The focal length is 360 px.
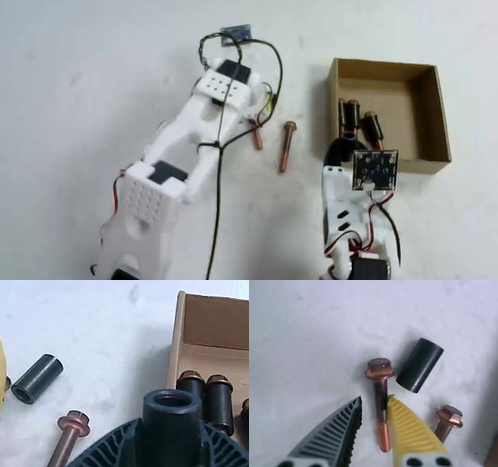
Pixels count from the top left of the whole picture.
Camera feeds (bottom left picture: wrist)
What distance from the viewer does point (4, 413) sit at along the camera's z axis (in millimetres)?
279

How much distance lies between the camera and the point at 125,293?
15.66 inches

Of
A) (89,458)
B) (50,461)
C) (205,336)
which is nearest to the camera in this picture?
(89,458)

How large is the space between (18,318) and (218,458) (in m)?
0.297

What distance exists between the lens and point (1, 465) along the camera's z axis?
0.822 ft

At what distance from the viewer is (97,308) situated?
378 mm

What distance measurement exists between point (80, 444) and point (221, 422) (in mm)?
102

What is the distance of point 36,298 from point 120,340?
10.6 centimetres

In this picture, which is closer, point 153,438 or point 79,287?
point 153,438

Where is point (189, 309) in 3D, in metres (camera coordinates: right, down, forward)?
(0.058, -0.057, 0.315)

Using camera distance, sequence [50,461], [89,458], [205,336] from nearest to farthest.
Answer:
[89,458], [50,461], [205,336]

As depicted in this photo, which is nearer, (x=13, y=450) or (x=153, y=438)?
(x=153, y=438)

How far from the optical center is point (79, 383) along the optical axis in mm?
304

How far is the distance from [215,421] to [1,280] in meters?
0.288

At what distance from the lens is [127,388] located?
0.301 m

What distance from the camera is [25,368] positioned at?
31.6 cm

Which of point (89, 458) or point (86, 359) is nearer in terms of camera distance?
point (89, 458)

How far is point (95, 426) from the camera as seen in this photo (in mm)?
274

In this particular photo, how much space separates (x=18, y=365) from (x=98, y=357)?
2.60 inches

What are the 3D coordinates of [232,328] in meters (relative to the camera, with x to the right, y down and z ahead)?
(0.099, -0.042, 0.322)

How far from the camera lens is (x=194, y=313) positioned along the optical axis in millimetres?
317

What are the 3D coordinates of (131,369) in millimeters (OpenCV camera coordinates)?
(6, -3, 317)
